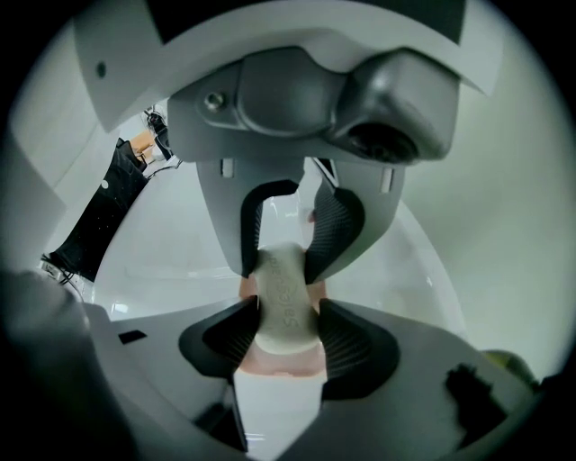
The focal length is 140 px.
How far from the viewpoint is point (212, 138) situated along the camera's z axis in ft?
0.16

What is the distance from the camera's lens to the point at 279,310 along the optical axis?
0.07 metres

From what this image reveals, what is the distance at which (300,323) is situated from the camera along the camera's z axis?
6.9 cm

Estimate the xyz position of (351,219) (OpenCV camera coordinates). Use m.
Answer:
(0.045, -0.008, 0.094)

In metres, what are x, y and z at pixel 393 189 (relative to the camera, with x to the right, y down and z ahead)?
(0.065, -0.026, 0.071)

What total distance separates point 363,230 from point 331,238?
2.7cm

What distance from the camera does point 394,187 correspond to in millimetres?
71

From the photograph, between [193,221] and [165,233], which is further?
[193,221]

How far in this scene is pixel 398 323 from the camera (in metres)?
0.04

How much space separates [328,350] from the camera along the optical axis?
61 millimetres

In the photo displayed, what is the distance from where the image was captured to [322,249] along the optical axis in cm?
11.5

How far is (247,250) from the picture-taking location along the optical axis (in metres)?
0.10

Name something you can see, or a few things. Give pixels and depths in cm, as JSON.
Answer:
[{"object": "soap", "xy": [285, 302], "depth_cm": 7.4}]

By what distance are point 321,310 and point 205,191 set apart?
10.0 centimetres

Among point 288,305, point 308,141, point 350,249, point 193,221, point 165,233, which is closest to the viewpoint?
point 308,141

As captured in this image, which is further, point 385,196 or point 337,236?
point 337,236

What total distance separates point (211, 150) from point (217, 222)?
5.1 centimetres

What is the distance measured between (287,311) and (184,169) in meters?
0.56
